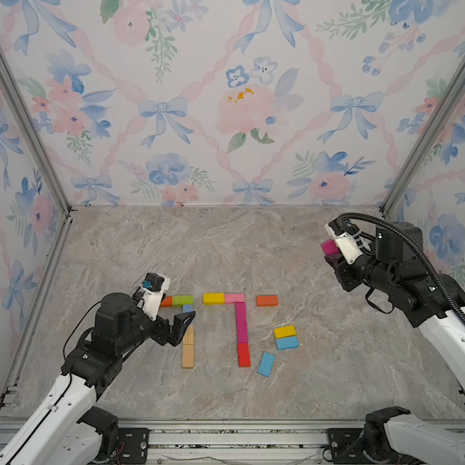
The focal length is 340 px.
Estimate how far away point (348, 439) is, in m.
0.765
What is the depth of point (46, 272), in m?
1.113
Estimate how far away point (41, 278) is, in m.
1.101
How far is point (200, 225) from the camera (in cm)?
119.0
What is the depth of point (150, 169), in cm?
115.1
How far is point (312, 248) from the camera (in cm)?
112.5
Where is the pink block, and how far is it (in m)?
(230, 298), 0.991 m
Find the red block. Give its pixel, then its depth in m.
(244, 358), 0.886 m
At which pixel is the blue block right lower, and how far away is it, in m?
(282, 344), 0.912 m
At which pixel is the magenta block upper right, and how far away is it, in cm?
(242, 327), 94.4 cm
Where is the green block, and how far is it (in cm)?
(178, 300), 98.3 cm
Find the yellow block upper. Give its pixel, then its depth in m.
(209, 298), 0.987 m
